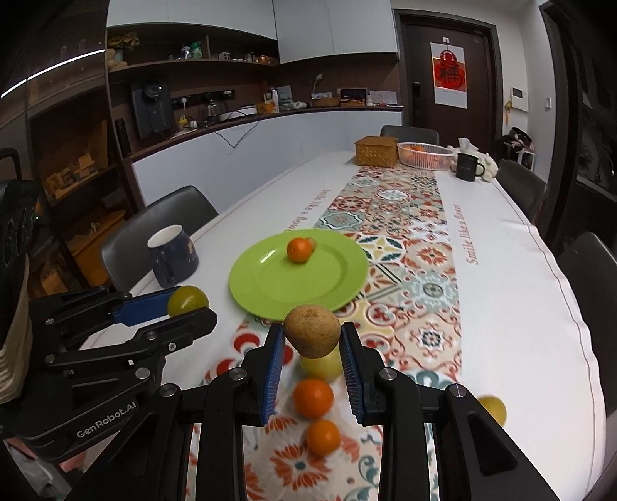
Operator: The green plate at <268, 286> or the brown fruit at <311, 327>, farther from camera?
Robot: I think the green plate.
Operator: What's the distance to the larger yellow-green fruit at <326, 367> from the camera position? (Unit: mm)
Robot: 212 mm.
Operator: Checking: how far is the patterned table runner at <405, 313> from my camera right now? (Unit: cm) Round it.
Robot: Roughly 29 cm.
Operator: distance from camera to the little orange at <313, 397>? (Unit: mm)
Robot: Somewhere near 189 mm.
